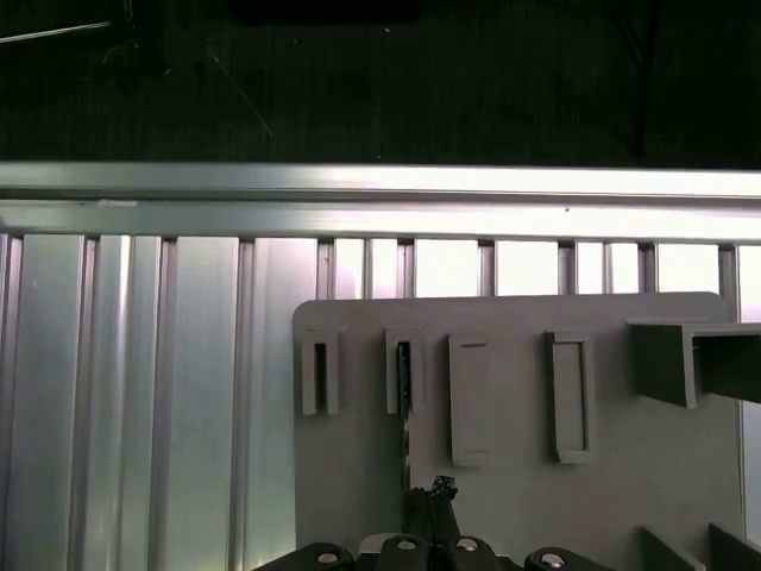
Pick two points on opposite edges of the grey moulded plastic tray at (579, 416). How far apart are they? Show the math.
Actual span ≈ 21.3 cm
Edges: (296, 435), (740, 430)
Span in pixels = √((740 - 296)² + (435 - 430)²) = 444 px
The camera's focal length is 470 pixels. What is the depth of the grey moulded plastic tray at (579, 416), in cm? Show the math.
Distance from the camera = focal length · actual span / span in pixels = 470 · 21.3 / 444 = 22.5 cm
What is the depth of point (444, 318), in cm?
22.3
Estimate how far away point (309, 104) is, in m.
1.044
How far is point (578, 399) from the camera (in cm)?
21.3
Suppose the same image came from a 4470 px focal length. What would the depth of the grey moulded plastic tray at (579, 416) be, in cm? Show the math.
Distance from the camera = focal length · actual span / span in pixels = 4470 · 21.3 / 444 = 214.4 cm
